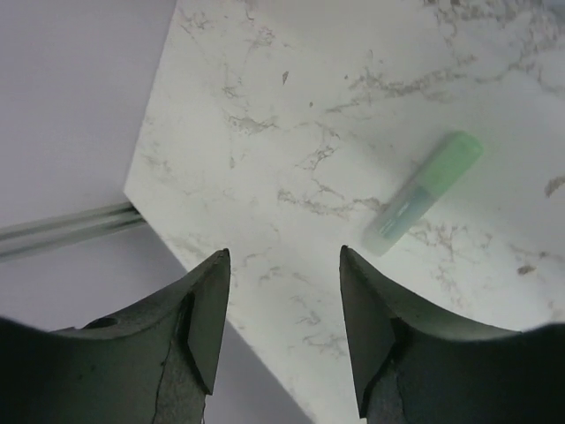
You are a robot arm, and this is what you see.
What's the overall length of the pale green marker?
121 mm or so.
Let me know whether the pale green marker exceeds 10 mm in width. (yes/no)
yes
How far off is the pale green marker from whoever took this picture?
250 mm.
